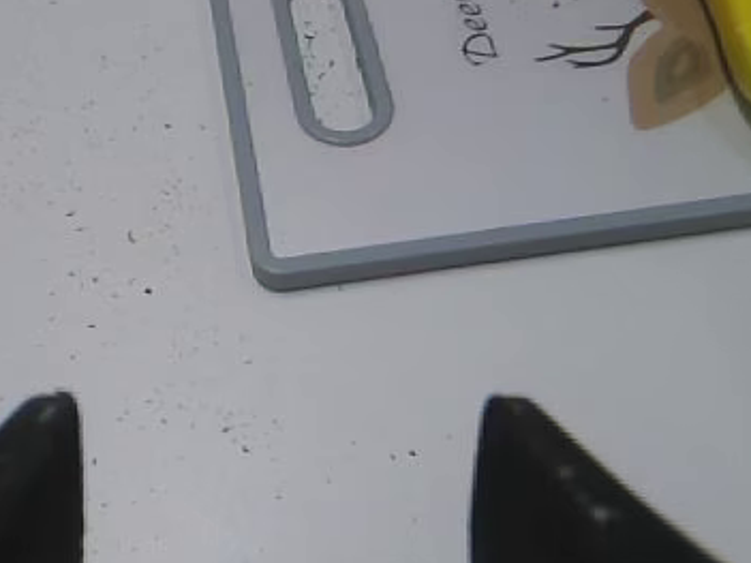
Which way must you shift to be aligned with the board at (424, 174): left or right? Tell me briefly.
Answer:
Right.
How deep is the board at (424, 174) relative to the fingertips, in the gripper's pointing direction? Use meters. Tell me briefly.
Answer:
0.285 m or so.
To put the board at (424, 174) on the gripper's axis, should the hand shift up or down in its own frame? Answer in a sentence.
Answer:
It's down.
